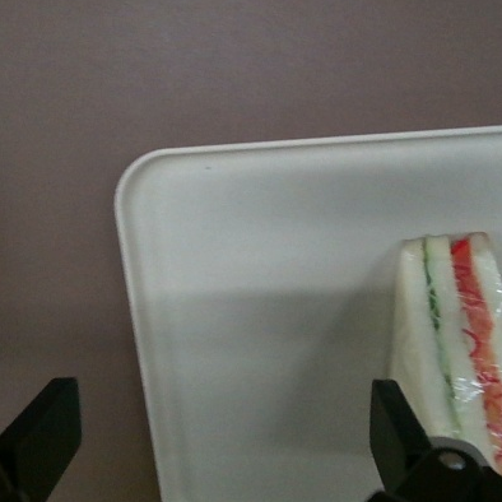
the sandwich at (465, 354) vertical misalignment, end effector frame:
2.1 cm down
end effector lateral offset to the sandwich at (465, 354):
10.9 cm to the right
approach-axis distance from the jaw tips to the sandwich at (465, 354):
7.1 cm
